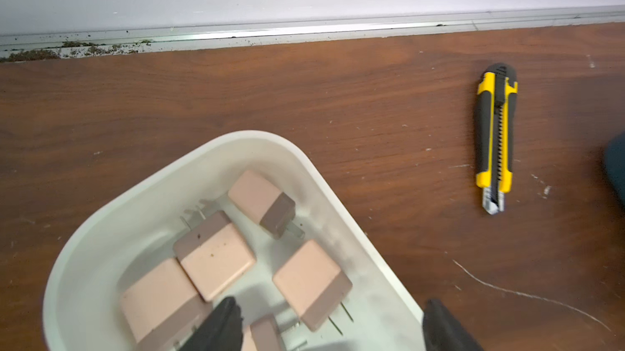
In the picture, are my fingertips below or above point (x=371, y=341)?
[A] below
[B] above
B

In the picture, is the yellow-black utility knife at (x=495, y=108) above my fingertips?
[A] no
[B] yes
B

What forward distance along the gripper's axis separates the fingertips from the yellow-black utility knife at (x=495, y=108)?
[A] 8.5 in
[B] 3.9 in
A

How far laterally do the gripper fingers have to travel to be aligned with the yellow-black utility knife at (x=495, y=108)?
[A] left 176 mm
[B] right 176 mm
B

